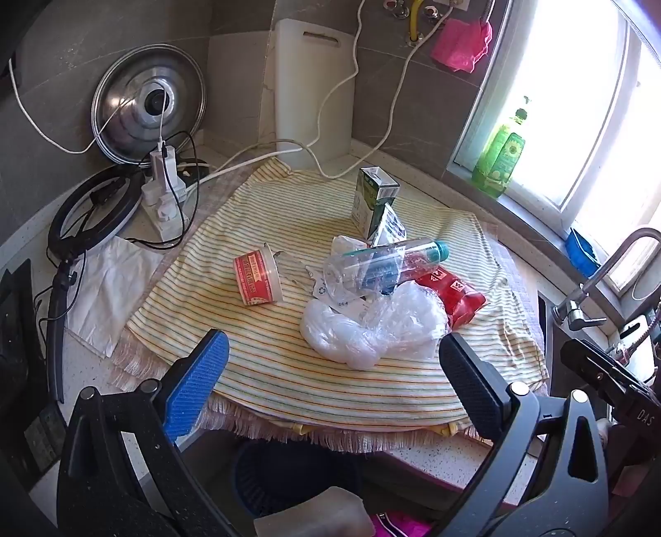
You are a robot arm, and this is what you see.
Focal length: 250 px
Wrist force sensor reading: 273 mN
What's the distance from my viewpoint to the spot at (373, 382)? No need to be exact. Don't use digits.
Twenty-six centimetres

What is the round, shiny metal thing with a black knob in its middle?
A pot lid

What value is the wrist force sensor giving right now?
273 mN

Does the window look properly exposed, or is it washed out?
Washed out by bright light

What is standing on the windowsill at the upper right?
It is a green bottle that looks like dish soap.

